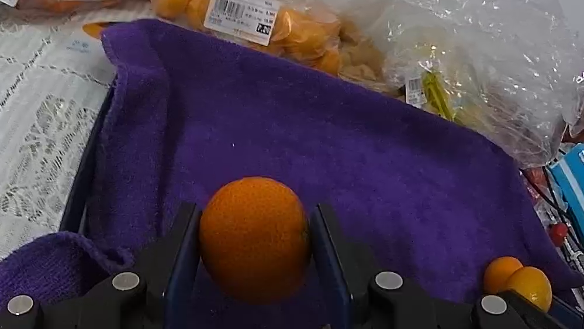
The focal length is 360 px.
Question: In the image, should the purple towel at pixel 204,112 move up or down to reach the orange at pixel 254,223?
Answer: down

Question: Is the orange at pixel 254,223 too wide for fingers limited to a 1 cm opening? (yes/no)
Answer: yes

Question: which direction does the purple towel at pixel 204,112 have to move sideways to be centered in the pic?
Answer: right

Question: With respect to the purple towel at pixel 204,112, where is the orange at pixel 254,223 in depth from the camera: closer or farther?
Answer: closer

